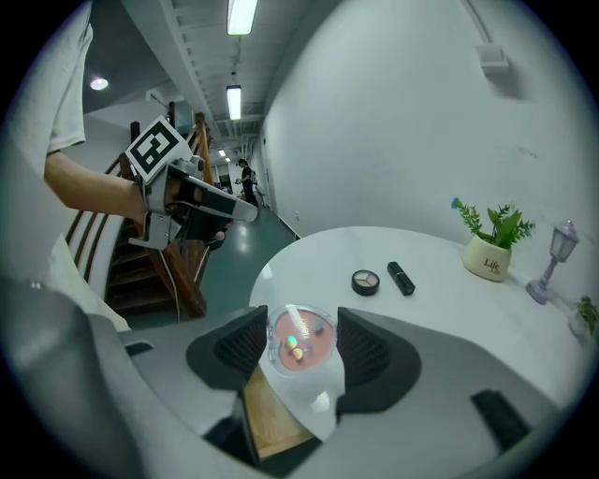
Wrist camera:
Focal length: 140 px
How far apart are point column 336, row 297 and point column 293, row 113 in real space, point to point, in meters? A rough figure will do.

I'd say 1.71 meters.

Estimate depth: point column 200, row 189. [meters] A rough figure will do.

0.15 meters, roughly.

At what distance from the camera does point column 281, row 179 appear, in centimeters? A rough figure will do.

Roughly 204 centimeters.

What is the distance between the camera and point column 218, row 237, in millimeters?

Somewhere near 204 millimeters.

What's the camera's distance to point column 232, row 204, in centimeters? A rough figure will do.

17 centimeters from the camera.

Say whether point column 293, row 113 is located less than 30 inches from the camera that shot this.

no

